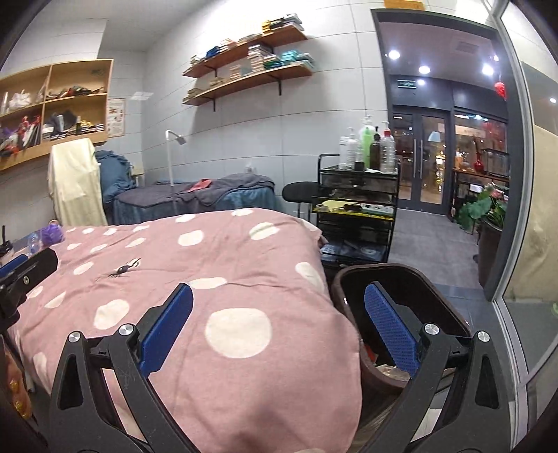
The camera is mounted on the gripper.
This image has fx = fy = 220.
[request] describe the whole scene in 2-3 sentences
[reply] A table covered with a spotted pink cloth fills the middle of a room with white walls, and blue and black gripper fingers reach in from the bottom. Wooden shelves holding folded items and other clutter hang on the walls, and dark blue fabric is draped over something at the back. On the right there's a black rack with bottles on top, a large black tub and an opening to another area with glass doors and a plant.
[request] The stool at pixel (300, 191) is how far from the point at pixel (411, 278)?
[reply] 3.1 feet
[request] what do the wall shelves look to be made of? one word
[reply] Wood
[request] Who's farther from the camera here, the point at pixel (411, 278) or the stool at pixel (300, 191)?
[reply] the stool
[request] Nearer to camera: the spot at pixel (229, 70), or the spot at pixel (346, 269)?
[reply] the spot at pixel (346, 269)
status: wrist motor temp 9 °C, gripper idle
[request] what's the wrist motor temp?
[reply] The wrist motor temp is 9 °C.
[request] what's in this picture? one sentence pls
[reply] A room with a long table under a pink cloth with white spots, wall shelves, a black rack of bottles and a black tub, with blue and black gripper fingers in the foreground.
[request] Of the two, the spot at pixel (405, 148) and the spot at pixel (292, 128), which one is farther back?
[reply] the spot at pixel (405, 148)
